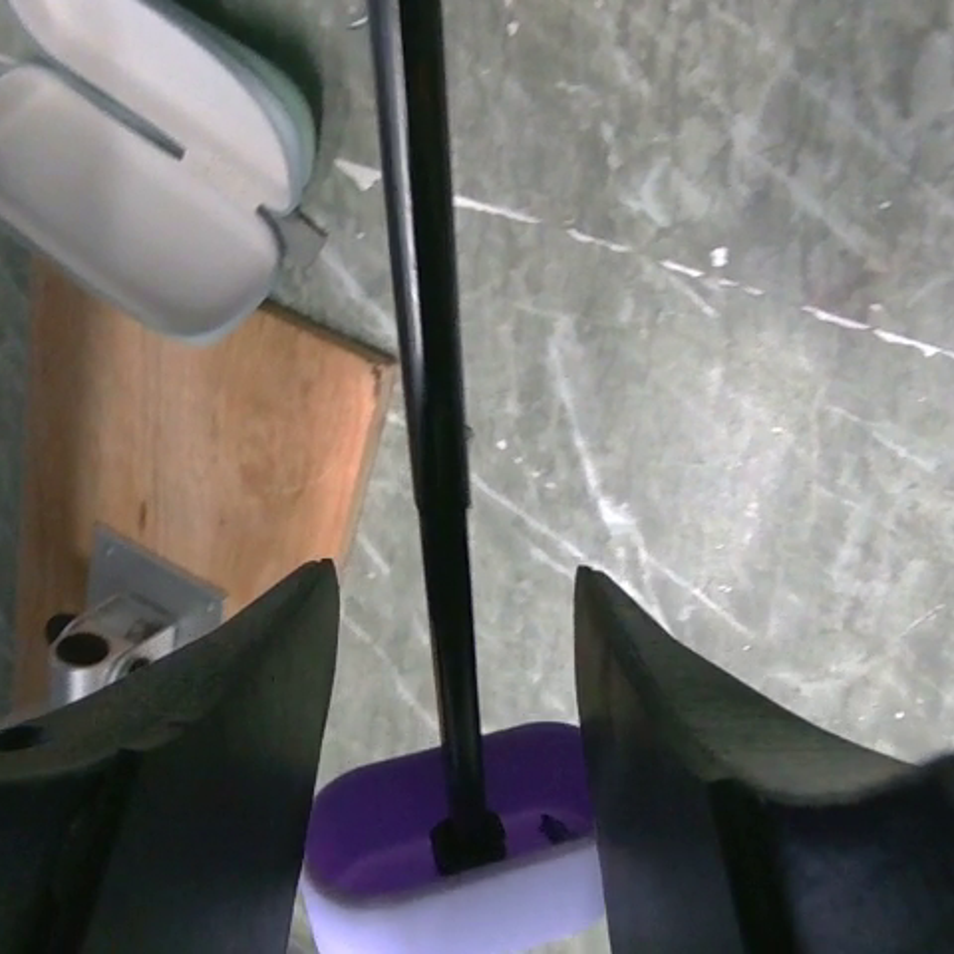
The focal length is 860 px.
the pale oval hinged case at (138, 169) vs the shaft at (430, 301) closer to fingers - the shaft
